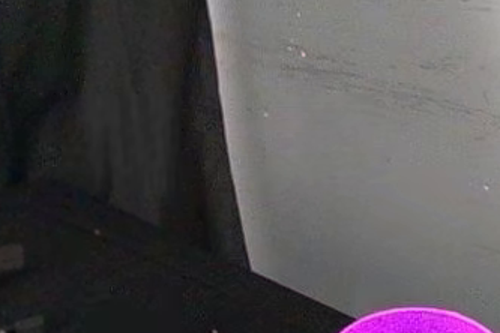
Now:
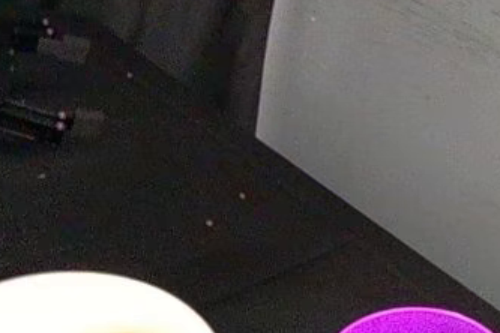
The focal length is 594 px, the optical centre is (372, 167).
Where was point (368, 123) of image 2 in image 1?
[344, 198]
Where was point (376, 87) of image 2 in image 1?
[340, 163]
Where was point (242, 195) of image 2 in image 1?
[214, 331]
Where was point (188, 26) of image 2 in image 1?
[151, 156]
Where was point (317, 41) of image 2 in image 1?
[275, 133]
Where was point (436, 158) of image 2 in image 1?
[415, 215]
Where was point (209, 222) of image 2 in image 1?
out of view
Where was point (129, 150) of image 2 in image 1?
[103, 317]
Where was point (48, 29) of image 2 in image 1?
out of view
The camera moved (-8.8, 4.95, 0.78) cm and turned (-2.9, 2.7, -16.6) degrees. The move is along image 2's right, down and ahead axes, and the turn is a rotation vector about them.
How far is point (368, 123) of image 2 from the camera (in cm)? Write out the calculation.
Same point in image 1: (344, 198)
Lens distortion: small
With the camera's turn undone = (344, 198) rotated by (2.9, -2.7, 16.6) degrees = (313, 155)
Parallax in x = 313 - 368 = -55 px
Pixels from centre = 313 - 372 = -59 px
Depth = (focal length · move right - pixels from centre · move ahead) / parallax = (594 · (-8.8) - (-59) · 0.78) / (-55) = (-5227.2 - (-46.02)) / (-55) = -5181.18 / (-55) = 94.2 cm
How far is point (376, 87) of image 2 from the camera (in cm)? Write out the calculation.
Same point in image 1: (340, 163)
Lens distortion: small
With the camera's turn undone = (340, 163) rotated by (2.9, -2.7, 16.6) degrees = (319, 120)
Parallax in x = 319 - 376 = -57 px
Pixels from centre = 319 - 372 = -53 px
Depth = (focal length · move right - pixels from centre · move ahead) / parallax = (594 · (-8.8) - (-53) · 0.78) / (-57) = (-5227.2 - (-41.34)) / (-57) = -5185.86 / (-57) = 91.0 cm
